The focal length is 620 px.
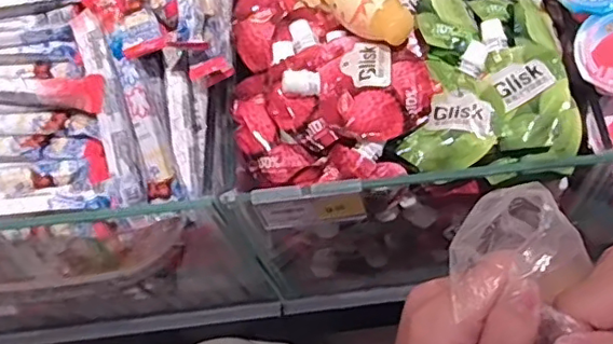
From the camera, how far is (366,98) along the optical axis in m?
0.477

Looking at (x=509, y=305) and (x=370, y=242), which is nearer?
(x=509, y=305)

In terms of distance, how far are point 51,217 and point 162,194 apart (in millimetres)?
80

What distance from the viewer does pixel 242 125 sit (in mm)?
512

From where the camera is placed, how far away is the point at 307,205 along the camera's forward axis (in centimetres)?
48.9

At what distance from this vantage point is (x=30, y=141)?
0.544m

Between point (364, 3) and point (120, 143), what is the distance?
22.5 cm

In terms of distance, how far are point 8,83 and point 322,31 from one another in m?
0.250

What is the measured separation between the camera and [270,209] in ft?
1.628

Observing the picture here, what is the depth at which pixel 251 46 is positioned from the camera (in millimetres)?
551

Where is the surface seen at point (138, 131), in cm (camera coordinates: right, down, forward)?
(-13.0, -3.4, 52.0)

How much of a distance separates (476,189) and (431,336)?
26.4 cm

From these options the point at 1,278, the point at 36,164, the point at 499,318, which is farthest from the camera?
the point at 1,278

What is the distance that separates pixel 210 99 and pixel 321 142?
109mm

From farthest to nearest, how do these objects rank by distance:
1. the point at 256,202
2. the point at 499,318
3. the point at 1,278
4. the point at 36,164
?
the point at 1,278 > the point at 36,164 > the point at 256,202 > the point at 499,318

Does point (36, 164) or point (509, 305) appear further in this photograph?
point (36, 164)

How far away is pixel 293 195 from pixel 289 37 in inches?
5.73

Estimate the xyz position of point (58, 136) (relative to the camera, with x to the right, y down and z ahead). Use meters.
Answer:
(-0.197, -0.030, 0.543)

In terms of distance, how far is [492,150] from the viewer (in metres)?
0.468

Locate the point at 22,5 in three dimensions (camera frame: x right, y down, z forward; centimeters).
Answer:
(-22.3, -13.4, 53.4)

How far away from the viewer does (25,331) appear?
0.766 meters

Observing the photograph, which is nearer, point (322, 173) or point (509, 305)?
point (509, 305)

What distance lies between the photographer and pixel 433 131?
1.558 feet
